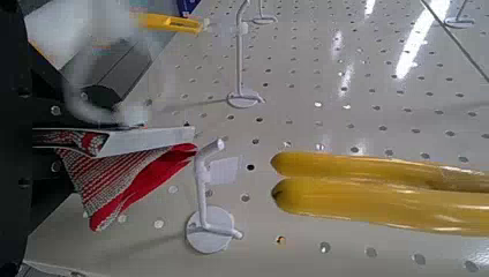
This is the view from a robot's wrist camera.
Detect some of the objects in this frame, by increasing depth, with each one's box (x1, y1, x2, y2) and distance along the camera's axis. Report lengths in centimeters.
yellow plastic tube: [272, 178, 489, 237], 7.2 cm
yellow plastic tube: [271, 152, 489, 193], 10.6 cm
white hook: [187, 138, 243, 253], 16.9 cm
white hook: [226, 0, 264, 108], 26.8 cm
white hook: [444, 0, 475, 29], 35.9 cm
white hook: [251, 0, 278, 25], 40.2 cm

